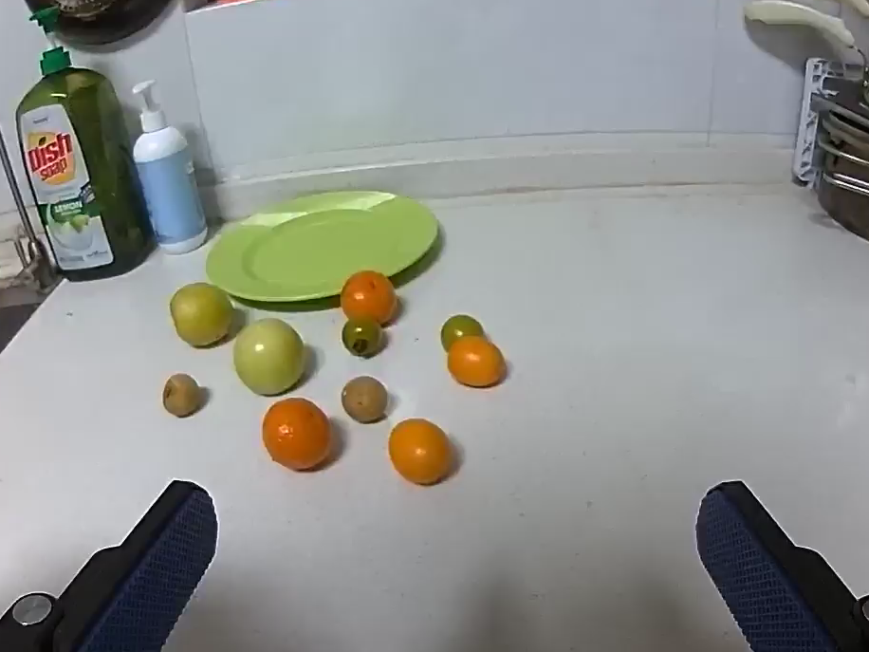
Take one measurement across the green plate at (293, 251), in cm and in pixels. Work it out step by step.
Real size: about 22.0 cm
Edges: (207, 262), (437, 228)
Apparent size = sqrt((437 - 207)^2 + (262 - 228)^2) = 232 px
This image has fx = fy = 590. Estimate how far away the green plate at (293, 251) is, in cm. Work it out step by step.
Depth = focal length * real size / apparent size = 590 * 22.0 / 232 = 55.9 cm
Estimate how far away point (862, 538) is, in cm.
24.0
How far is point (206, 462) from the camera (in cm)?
32.5
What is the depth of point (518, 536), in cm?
27.5
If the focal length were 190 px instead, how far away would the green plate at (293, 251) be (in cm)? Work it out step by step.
Depth = focal length * real size / apparent size = 190 * 22.0 / 232 = 18.0 cm
